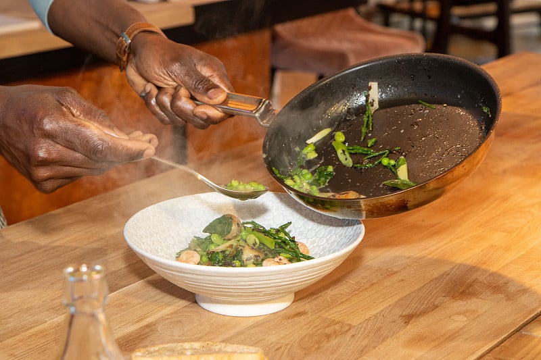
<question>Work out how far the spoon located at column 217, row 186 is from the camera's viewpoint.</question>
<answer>112.8 centimeters</answer>
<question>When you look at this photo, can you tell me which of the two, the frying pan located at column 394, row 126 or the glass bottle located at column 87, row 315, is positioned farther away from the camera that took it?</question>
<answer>the frying pan</answer>
